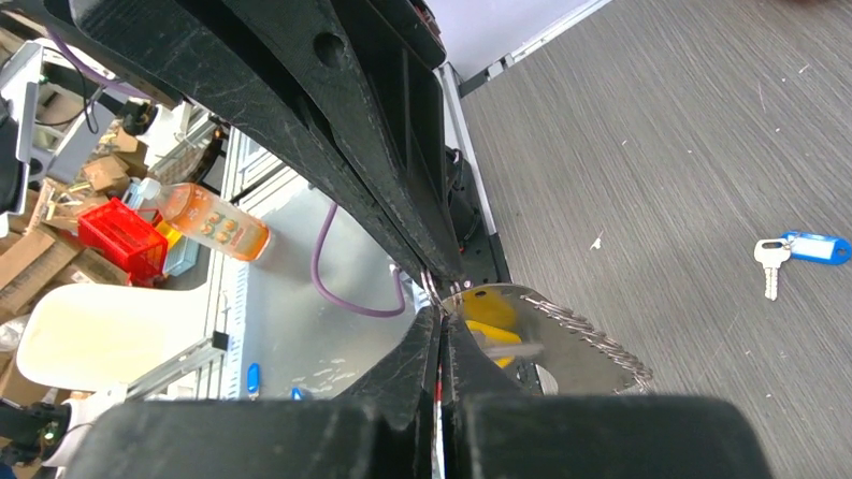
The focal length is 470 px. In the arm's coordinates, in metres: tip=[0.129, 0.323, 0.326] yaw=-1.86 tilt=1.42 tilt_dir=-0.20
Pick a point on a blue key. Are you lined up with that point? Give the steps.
Blue key: at (824, 249)
Where the gripper would land if lowered vertically: (643, 446)
Error right in the picture ~ 0.167 m
Error up in the picture ~ 0.130 m
Picture right, in the arm's axes = (cos(yaw), sin(yaw)) = (cos(-1.86), sin(-1.86)) = (-0.285, -0.958)
Picture up, in the arm's axes = (-sin(yaw), cos(yaw)) = (0.958, -0.285)
Move = error right * picture right + error up * picture up = 0.167 * (-0.285, -0.958) + 0.130 * (0.958, -0.285) = (0.077, -0.197) m
New position = tip + move = (0.129, 0.323) + (0.077, -0.197) = (0.206, 0.126) m
Distance to move = sqrt(0.077**2 + (-0.197)**2) = 0.212 m
Lined up (within 0.02 m)? 0.212 >= 0.02, so no
